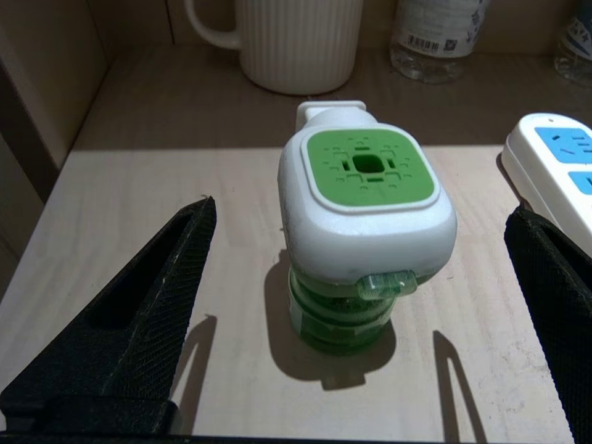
The white mug @ (296,42) is how far from the camera?
Answer: approx. 26.5 cm
Please give distance of the white mug @ (296,42) from the point at (394,162).
Answer: approx. 18.1 cm
What depth would a depth sensor at the camera report for the point at (394,162)?
Answer: approx. 11.7 cm
Quick sanity check: the point at (317,283) more than 20 cm out from the camera?
Answer: no
